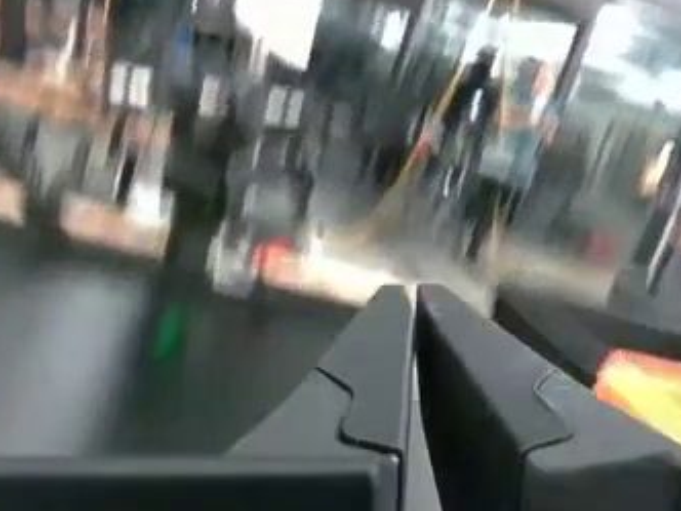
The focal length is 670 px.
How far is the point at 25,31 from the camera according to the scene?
100.22 inches

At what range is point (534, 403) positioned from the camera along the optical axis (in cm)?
6.7

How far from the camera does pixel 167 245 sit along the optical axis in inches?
30.72

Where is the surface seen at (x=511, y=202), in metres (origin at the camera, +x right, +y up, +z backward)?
(1.026, 0.321, -3.971)

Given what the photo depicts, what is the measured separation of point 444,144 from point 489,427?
12.670ft

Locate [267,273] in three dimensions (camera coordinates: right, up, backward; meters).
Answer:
(-0.088, -0.021, -0.824)

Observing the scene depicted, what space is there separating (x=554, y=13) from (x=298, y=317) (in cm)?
341.6

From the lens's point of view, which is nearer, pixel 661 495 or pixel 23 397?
pixel 661 495

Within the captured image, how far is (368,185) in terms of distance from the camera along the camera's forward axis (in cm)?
386.8

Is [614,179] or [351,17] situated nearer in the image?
[351,17]

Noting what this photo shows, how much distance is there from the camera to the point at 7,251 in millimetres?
701

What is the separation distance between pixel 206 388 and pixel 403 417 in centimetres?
53.1

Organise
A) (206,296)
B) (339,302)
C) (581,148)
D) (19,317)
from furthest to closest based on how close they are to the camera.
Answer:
1. (581,148)
2. (339,302)
3. (206,296)
4. (19,317)

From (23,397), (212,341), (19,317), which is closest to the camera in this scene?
(23,397)

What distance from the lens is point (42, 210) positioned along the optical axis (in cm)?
78.0

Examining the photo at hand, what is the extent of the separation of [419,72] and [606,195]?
137.9cm

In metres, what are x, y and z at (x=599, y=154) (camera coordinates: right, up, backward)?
(1.547, 0.600, -3.908)

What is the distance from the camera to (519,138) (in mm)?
3846

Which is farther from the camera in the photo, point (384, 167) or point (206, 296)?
point (384, 167)

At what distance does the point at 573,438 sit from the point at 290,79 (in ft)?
1.95

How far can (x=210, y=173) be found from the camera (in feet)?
2.42

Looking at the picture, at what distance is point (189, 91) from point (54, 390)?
25.7 cm

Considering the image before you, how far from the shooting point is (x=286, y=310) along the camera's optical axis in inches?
30.87
